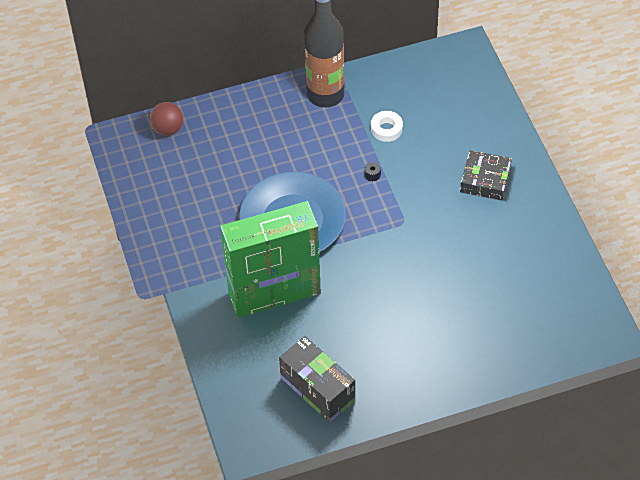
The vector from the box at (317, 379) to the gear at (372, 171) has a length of 0.50 metres.
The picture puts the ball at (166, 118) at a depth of 3.24 metres.
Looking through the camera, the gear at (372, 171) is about 3.20 metres away.
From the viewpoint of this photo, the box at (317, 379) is 2.88 metres away.
